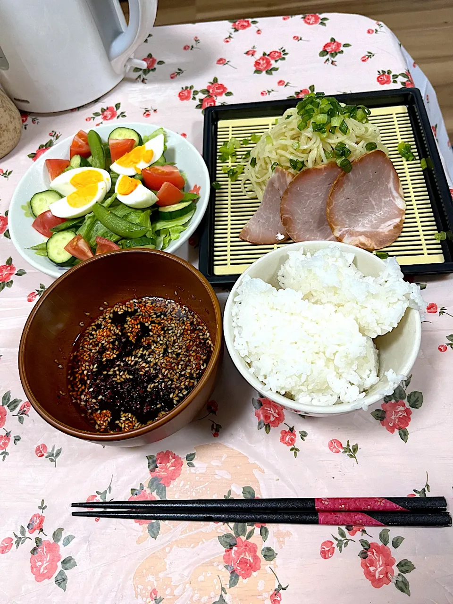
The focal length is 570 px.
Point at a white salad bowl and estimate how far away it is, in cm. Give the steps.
Position in the image: (62, 151)
Edges: (8, 220), (204, 162)
Apparent span = sqrt((204 - 8)**2 + (220 - 162)**2) = 204 px
Actual span ~ 15.7 cm
Distance = focal length * actual span / apparent span = 570 * 15.7 / 204 = 43.9 cm
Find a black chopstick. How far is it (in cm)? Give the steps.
Position in the image: (283, 503)
Edges: (75, 506), (446, 503)
Apparent span = sqrt((446 - 75)**2 + (506 - 503)**2) = 371 px
Actual span ~ 20.9 cm
Distance = focal length * actual span / apparent span = 570 * 20.9 / 371 = 32.1 cm
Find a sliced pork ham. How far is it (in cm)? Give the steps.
Position in the image: (368, 203)
Edges: (360, 246), (376, 150)
Apparent span = sqrt((376 - 360)**2 + (246 - 150)**2) = 97 px
Actual span ~ 7.0 cm
Distance = focal length * actual span / apparent span = 570 * 7.0 / 97 = 41.1 cm
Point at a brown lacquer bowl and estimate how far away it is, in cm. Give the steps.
Position in the image: (89, 297)
Edges: (29, 401), (194, 269)
Apparent span = sqrt((194 - 29)**2 + (401 - 269)**2) = 211 px
Actual span ~ 13.3 cm
Distance = focal length * actual span / apparent span = 570 * 13.3 / 211 = 35.9 cm
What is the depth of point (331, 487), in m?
0.332
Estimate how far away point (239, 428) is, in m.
0.356
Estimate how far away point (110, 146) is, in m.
0.454
